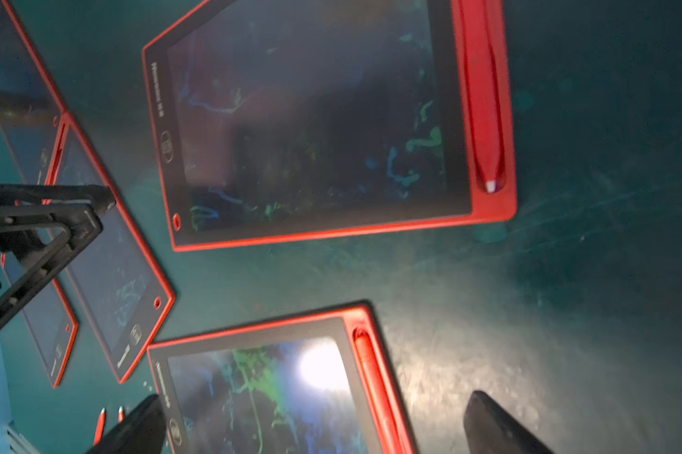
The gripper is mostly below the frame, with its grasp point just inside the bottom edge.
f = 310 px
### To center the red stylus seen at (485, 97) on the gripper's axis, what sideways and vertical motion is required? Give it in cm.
Aligning the claw with the red stylus seen at (485, 97) in gripper coordinates takes 6 cm to the right and 8 cm up.

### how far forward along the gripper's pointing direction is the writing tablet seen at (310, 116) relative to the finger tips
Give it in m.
0.12 m or so.

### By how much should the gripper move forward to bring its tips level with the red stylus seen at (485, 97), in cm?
That'd be 7 cm.

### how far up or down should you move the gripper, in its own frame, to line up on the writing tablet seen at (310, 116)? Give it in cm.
In the gripper's own frame, the vertical correction needed to align with the writing tablet seen at (310, 116) is 7 cm up.

